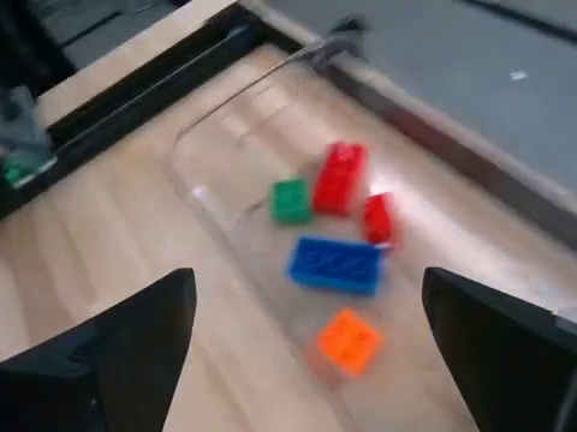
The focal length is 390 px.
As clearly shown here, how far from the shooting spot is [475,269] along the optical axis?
0.943ft

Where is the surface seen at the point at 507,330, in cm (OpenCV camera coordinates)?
(4.1, 2.2, 7.4)

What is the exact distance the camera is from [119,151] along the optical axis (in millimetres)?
441

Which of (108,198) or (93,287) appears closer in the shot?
(93,287)

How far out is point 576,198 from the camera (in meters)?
0.293

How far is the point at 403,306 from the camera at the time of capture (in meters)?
0.284

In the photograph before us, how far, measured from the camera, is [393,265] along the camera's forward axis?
0.302 meters

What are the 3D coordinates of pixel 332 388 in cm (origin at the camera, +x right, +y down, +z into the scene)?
(3.0, 11.7, 26.6)

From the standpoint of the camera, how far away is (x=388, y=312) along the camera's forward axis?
285 mm

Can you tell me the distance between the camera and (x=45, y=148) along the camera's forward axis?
0.434m

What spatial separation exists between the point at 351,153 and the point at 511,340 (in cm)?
27.6

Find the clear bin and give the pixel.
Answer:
(215, 191)

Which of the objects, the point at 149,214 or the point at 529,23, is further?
the point at 529,23

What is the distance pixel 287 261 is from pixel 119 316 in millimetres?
251

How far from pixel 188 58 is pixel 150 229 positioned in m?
0.244

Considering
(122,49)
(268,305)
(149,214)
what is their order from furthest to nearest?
(122,49)
(149,214)
(268,305)

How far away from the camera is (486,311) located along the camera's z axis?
8.0 centimetres

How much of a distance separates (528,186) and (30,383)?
0.334 m
